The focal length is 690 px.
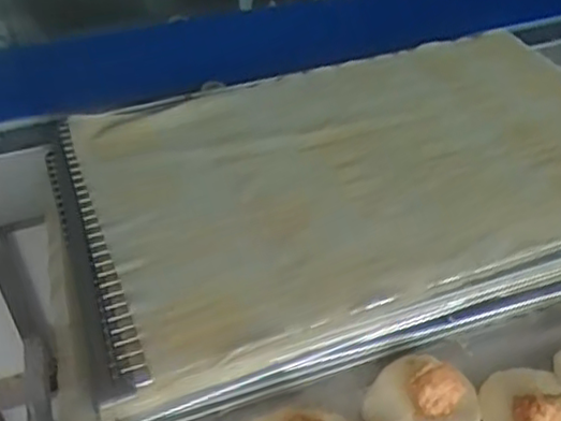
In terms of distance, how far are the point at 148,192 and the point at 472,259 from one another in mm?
313

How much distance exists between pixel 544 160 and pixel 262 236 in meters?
0.30

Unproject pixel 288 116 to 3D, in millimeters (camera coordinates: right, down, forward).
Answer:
(9, -106, 782)

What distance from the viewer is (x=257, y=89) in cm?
83.8

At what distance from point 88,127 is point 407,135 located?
0.36 metres

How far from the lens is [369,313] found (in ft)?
1.83

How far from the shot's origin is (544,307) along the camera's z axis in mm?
619

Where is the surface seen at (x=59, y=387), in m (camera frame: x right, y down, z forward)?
(-0.457, 0.368, 1.485)

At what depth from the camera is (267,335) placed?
538 millimetres

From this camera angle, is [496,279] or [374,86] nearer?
[496,279]

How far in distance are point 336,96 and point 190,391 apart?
39.9cm

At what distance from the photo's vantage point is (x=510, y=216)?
2.053 ft

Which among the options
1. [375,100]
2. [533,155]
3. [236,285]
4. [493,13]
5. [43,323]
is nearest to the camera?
[236,285]

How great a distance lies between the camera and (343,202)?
0.64m

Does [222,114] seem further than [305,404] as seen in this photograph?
Yes

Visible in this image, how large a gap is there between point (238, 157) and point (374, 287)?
0.24 metres

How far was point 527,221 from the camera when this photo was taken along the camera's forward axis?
617 mm

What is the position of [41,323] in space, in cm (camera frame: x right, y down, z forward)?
(-51.8, 24.7, 155.7)

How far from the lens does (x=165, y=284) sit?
0.58 metres

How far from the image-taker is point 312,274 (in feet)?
1.91

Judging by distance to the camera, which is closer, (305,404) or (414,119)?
(305,404)

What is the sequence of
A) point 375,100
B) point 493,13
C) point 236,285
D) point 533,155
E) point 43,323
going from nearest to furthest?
point 236,285 → point 533,155 → point 375,100 → point 493,13 → point 43,323

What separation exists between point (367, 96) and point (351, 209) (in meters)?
0.20
